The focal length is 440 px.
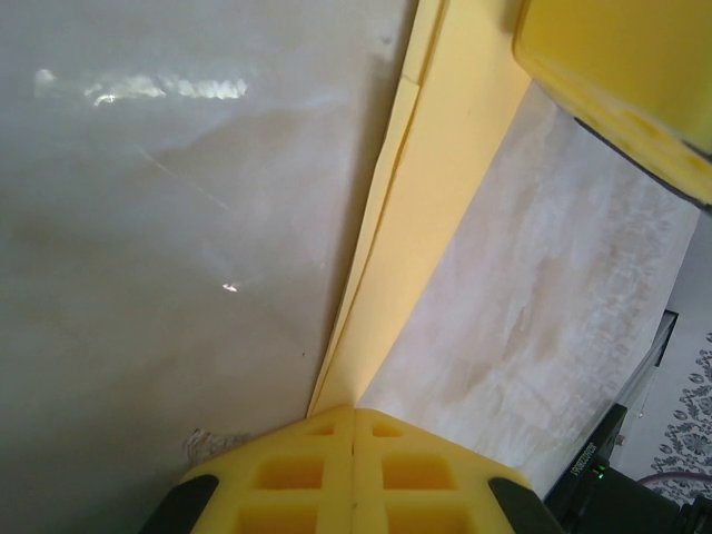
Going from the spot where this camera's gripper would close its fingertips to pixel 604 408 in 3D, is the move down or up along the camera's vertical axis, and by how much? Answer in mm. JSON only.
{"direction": "down", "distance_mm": 80}

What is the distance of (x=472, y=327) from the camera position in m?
0.125

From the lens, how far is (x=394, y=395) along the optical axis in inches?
4.16

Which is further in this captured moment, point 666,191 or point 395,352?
point 666,191

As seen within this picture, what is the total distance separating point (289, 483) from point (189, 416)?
20 millimetres

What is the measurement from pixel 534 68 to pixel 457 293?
0.053 meters

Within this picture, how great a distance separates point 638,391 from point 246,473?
55.1 cm

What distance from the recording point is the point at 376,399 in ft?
0.331

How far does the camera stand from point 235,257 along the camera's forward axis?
0.201 ft

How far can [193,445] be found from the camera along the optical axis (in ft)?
0.219

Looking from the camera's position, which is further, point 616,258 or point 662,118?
point 616,258

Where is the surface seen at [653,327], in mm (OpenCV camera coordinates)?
(292, 54, 415)

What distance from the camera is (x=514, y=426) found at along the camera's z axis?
0.189 m

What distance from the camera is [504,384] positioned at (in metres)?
0.161

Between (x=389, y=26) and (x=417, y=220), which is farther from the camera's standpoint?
(x=417, y=220)

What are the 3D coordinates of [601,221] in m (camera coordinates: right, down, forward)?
(0.106, -0.021, 0.183)

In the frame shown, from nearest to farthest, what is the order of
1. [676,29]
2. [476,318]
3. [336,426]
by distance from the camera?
[676,29] < [336,426] < [476,318]

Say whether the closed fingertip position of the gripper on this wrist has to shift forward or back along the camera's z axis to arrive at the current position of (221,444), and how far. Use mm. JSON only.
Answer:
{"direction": "back", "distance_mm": 23}

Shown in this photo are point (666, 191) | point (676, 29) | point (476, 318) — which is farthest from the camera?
point (666, 191)

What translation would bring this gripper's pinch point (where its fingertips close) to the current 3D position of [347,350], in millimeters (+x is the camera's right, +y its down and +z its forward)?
(-1, -19, -8)

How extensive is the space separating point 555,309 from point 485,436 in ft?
0.189

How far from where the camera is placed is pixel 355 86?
0.066m

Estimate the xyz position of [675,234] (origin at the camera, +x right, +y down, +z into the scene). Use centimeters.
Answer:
(25.3, -2.8, 33.6)

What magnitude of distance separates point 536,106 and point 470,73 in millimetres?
35

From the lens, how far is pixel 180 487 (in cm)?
6.0

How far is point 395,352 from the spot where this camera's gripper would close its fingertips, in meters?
0.019

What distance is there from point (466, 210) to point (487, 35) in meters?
0.036
